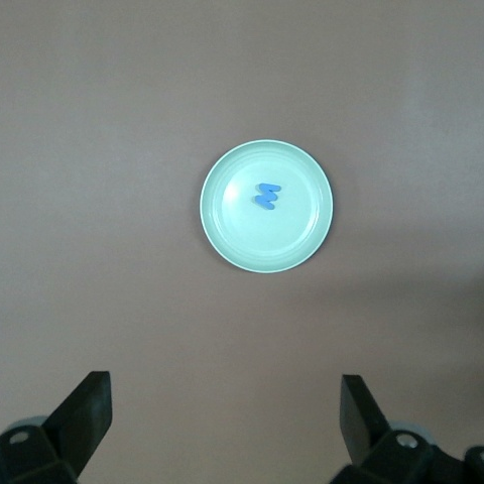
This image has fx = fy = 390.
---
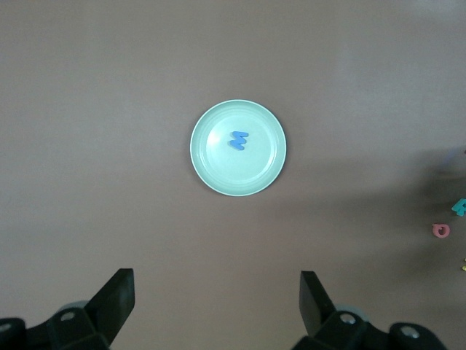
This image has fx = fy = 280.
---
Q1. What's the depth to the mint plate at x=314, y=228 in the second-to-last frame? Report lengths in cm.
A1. 60.2 centimeters

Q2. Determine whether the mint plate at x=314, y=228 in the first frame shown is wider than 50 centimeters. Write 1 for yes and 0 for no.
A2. 0

